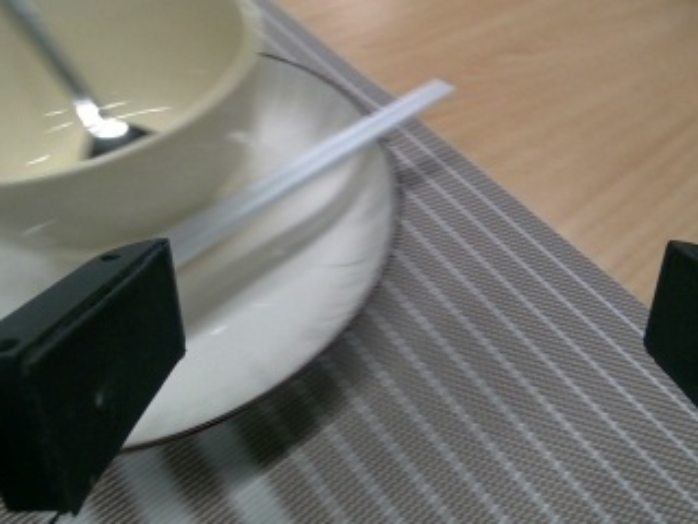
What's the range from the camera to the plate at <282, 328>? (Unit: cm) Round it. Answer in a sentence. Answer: The depth of the plate at <282, 328> is 17cm.
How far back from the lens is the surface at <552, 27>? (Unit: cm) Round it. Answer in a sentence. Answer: From the lens, the surface at <552, 27> is about 29cm away.
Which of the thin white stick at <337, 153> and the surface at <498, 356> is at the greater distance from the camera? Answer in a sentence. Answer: Of the pair the thin white stick at <337, 153> and the surface at <498, 356>, the one farther out is the thin white stick at <337, 153>.
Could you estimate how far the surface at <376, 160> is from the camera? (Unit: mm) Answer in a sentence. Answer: From the viewpoint of this photo, the surface at <376, 160> is 188mm away.
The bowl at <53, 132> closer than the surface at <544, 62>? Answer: Yes.
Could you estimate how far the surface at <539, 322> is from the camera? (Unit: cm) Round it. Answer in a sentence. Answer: The surface at <539, 322> appears at a camera distance of 18cm.
